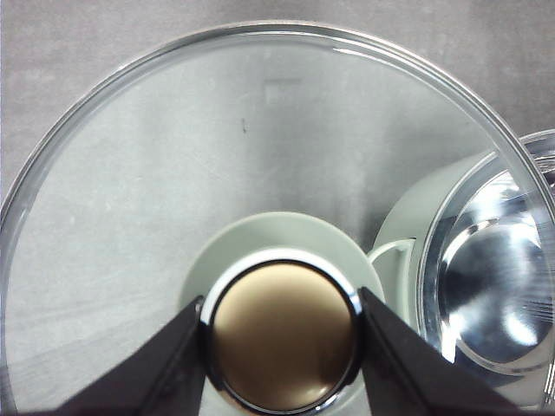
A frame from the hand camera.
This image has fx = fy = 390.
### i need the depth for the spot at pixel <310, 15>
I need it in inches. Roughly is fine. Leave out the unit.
17

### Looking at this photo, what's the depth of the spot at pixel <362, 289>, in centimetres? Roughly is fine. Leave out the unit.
13

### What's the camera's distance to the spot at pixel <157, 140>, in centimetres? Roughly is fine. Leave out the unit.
40

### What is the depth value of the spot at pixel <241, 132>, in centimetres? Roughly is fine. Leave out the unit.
41

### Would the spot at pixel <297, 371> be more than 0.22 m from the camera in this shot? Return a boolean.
false

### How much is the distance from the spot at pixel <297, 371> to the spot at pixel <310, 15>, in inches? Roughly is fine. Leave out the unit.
16

